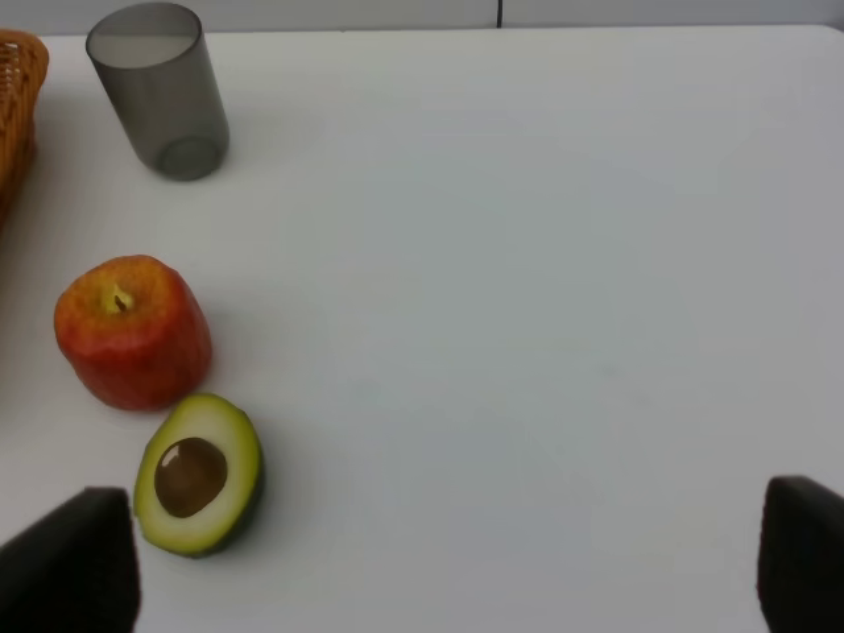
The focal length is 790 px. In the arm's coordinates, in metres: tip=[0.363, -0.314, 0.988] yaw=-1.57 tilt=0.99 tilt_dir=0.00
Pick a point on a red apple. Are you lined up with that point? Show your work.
Red apple: pixel (132, 331)
Where the gripper would land if lowered straight down: below the picture
Gap right in the picture ~ -0.145 m
Gap up in the picture ~ 0.176 m
Picture right, in the arm's axes = (cos(yaw), sin(yaw)) = (cos(-1.57), sin(-1.57)) = (0.001, -1.000)
Picture up, in the arm's axes = (-sin(yaw), cos(yaw)) = (1.000, 0.001)
Move = gap right * picture right + gap up * picture up = -0.145 * (0.001, -1.000) + 0.176 * (1.000, 0.001) = (0.176, 0.145) m
Target = tip + move = (0.363, -0.314) + (0.176, 0.145) = (0.539, -0.169) m
Distance to move = sqrt(0.176**2 + 0.145**2) = 0.228 m
Lined up (within 0.02 m)? 0.228 >= 0.02, so no
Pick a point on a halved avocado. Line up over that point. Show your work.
Halved avocado: pixel (198, 476)
Where the gripper would land if lowered straight down: below the picture
Gap right in the picture ~ -0.106 m
Gap up in the picture ~ 0.106 m
Picture right, in the arm's axes = (cos(yaw), sin(yaw)) = (cos(-1.57), sin(-1.57)) = (0.001, -1.000)
Picture up, in the arm's axes = (-sin(yaw), cos(yaw)) = (1.000, 0.001)
Move = gap right * picture right + gap up * picture up = -0.106 * (0.001, -1.000) + 0.106 * (1.000, 0.001) = (0.106, 0.106) m
Target = tip + move = (0.363, -0.314) + (0.106, 0.106) = (0.469, -0.208) m
Distance to move = sqrt(0.106**2 + 0.106**2) = 0.150 m
Lined up already (within 0.02 m)? 0.150 >= 0.02, so no
